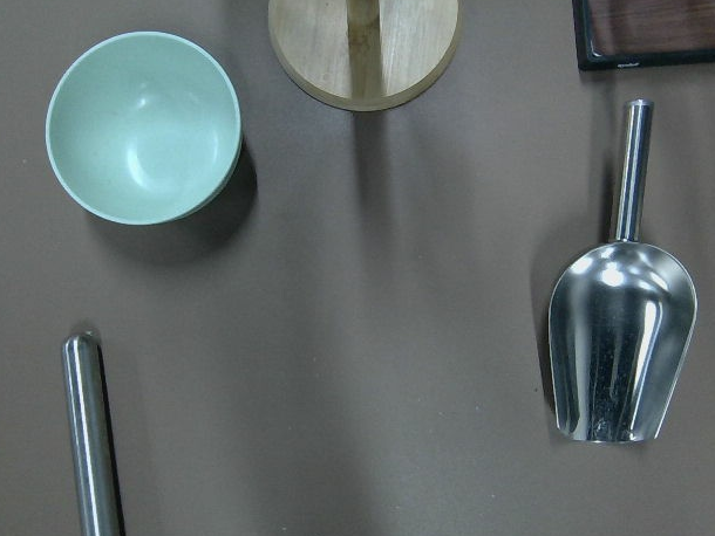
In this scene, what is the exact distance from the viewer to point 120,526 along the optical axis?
405mm

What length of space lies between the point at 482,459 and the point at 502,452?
0.051 ft

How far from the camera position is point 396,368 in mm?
402

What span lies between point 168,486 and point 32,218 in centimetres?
23.2

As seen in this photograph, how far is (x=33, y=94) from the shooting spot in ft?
1.416

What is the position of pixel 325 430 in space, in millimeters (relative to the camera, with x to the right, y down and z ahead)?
(-24, 120, 402)

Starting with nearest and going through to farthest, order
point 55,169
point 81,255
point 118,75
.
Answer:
point 55,169 < point 118,75 < point 81,255

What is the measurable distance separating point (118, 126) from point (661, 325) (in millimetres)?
413

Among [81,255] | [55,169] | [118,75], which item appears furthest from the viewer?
[81,255]

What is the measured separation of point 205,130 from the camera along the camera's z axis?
1.366ft

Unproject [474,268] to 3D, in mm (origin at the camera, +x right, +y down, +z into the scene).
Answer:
(87, 0, 404)

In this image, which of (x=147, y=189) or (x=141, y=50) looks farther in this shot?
(x=147, y=189)

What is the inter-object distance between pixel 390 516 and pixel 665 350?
0.224 meters

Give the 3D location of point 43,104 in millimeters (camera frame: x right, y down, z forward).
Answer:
(-248, -129, 431)

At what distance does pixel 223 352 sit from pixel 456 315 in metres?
0.177

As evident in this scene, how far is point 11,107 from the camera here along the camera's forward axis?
432 millimetres

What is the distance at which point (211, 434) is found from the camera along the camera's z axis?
406 mm

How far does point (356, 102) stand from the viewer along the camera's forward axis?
1.348ft

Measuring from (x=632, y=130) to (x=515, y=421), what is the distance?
0.217 metres

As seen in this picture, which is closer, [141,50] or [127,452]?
[141,50]

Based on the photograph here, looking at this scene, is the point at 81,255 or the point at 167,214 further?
the point at 81,255

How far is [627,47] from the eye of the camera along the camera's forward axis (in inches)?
15.81

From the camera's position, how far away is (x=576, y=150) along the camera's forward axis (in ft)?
1.334
